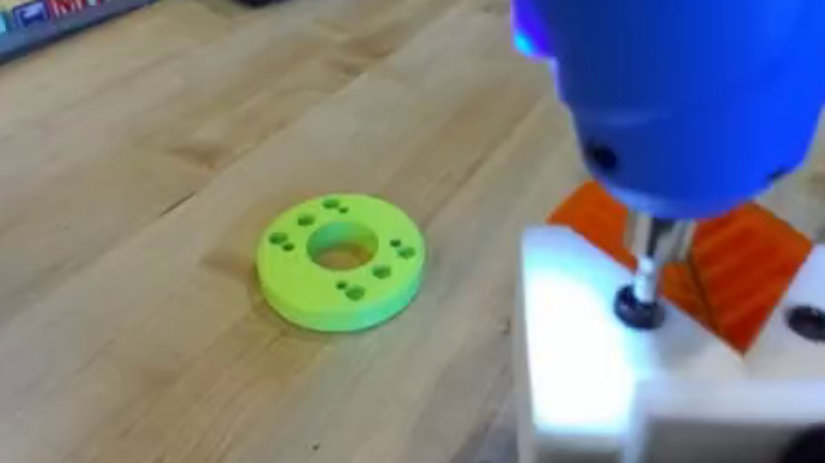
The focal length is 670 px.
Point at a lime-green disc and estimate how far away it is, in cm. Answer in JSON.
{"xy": [339, 253], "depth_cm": 37.6}
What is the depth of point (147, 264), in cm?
36.1
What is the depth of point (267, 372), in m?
0.317
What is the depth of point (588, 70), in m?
0.086
